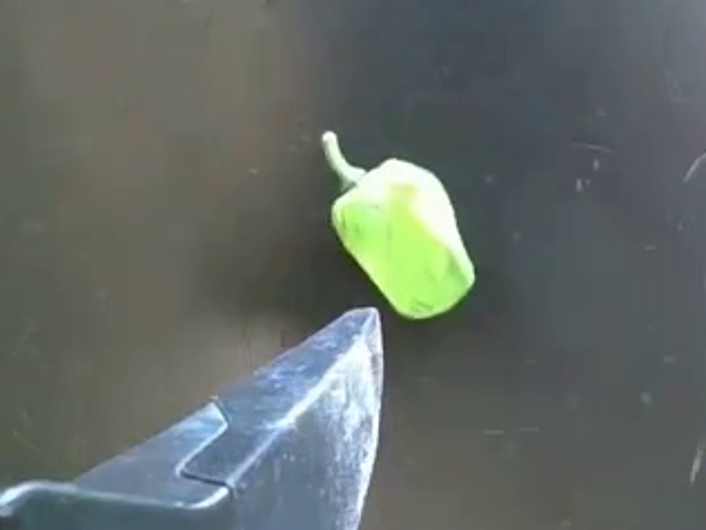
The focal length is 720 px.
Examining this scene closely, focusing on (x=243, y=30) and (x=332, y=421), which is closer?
(x=332, y=421)

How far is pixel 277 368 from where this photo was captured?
87 mm

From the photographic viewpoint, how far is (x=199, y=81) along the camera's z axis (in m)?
0.178

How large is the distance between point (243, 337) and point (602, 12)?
12.3 centimetres

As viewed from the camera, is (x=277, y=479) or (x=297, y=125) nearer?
(x=277, y=479)

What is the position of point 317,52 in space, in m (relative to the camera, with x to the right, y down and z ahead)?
(-0.008, -0.052, 0.178)

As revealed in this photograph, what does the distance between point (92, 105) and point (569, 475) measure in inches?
5.87

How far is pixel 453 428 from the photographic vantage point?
18.8 centimetres

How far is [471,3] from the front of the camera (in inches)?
7.00

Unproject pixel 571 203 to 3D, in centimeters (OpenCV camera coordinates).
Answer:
(5.7, -1.6, 18.4)

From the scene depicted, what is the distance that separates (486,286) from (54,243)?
0.101 m

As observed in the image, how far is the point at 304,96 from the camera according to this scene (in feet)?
0.586

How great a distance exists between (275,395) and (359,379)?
18 millimetres

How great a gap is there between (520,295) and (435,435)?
42 millimetres

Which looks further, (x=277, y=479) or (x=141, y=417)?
(x=141, y=417)

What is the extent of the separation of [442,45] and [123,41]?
0.074m

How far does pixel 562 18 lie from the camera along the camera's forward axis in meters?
0.179

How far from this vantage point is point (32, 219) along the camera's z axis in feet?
0.588

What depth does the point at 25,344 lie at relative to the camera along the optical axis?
18.2 cm

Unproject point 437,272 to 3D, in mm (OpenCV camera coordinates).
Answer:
(20, 2, 169)

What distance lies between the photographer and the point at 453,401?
0.187 metres
